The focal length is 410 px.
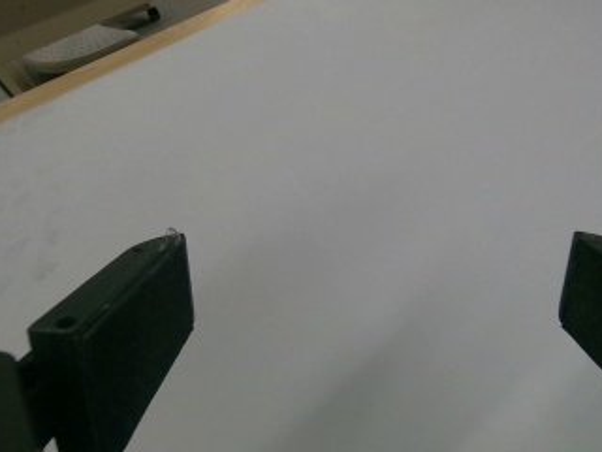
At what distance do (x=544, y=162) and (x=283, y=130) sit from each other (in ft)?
0.50

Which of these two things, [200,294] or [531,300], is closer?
[531,300]

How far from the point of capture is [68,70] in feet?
5.33

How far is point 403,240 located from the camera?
19.0cm

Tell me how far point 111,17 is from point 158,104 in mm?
1173

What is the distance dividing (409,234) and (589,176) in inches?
3.73

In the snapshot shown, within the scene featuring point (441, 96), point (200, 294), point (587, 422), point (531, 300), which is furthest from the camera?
point (441, 96)

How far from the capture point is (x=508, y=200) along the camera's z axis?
0.19 meters

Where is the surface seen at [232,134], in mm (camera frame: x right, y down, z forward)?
(-44, -59, 268)

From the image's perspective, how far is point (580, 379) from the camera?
0.14m

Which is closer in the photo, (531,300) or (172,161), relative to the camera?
(531,300)

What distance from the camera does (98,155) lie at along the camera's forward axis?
0.28 meters

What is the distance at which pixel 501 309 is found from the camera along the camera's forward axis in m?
0.16

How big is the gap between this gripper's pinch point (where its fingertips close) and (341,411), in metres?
0.07

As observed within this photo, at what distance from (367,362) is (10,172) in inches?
10.79

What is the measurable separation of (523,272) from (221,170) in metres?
0.17

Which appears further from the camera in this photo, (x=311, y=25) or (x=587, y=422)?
(x=311, y=25)

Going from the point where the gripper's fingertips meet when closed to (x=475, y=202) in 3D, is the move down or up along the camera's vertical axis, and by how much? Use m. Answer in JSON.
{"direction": "up", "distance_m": 0.019}

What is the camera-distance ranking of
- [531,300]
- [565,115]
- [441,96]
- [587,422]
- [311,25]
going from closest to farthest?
[587,422] < [531,300] < [565,115] < [441,96] < [311,25]

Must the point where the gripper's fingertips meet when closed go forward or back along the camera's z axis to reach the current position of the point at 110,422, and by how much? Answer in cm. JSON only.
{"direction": "back", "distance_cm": 4.6}

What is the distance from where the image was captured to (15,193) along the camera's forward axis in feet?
0.90

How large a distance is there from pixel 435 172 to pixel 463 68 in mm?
100

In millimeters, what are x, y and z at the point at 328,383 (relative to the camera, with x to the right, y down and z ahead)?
(11, 61, 157)

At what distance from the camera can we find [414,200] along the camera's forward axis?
0.20 m

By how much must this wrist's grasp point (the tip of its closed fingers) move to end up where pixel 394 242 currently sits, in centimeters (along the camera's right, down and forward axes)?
(2.6, 0.0, 7.8)

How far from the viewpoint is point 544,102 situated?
22.8 cm

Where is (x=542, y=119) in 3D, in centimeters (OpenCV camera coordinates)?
(13.6, -6.0, 22.0)
